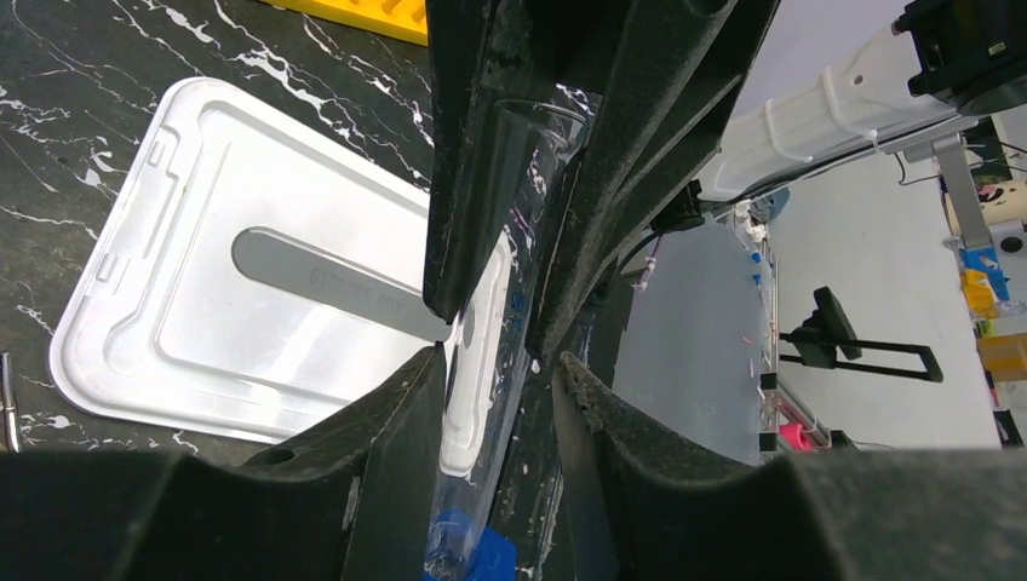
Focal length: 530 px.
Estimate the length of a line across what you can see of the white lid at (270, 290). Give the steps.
Actual span ≈ 21.1 cm
Opposite edges: (206, 431), (338, 145)
Span in the image = √((338 - 206)² + (431 - 145)²) = 315 px
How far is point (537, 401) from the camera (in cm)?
49.0
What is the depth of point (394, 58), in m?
0.461
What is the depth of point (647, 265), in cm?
68.6
